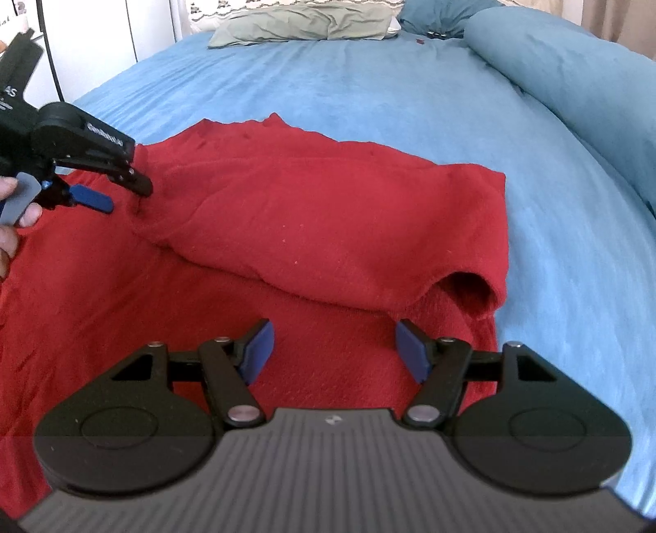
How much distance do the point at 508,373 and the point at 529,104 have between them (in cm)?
55.1

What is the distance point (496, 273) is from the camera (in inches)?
5.33

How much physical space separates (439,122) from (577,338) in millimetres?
318

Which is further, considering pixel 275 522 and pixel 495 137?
pixel 495 137

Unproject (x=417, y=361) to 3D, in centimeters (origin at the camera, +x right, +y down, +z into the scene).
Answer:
(3.0, 3.3, 10.1)

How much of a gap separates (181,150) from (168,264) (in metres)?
0.14

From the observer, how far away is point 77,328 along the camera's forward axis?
0.14 m

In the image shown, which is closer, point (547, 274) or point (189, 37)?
point (547, 274)

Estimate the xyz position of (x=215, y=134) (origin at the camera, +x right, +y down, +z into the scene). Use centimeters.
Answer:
(-11.6, -13.0, 26.4)

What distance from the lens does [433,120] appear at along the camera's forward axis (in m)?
0.36

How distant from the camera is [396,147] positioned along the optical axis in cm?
30.2

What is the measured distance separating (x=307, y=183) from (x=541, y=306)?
17.2cm

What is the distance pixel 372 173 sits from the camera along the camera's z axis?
0.20 meters

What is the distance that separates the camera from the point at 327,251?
0.16m

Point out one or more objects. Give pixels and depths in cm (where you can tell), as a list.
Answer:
- rolled teal duvet [574,82]
- grey-green pillow [303,27]: 73.5 cm
- red sweater [311,213]: 17.3 cm
- blue bedspread [369,82]

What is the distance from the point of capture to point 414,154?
292 mm

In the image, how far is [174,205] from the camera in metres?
0.19

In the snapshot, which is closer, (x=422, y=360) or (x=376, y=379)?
(x=422, y=360)
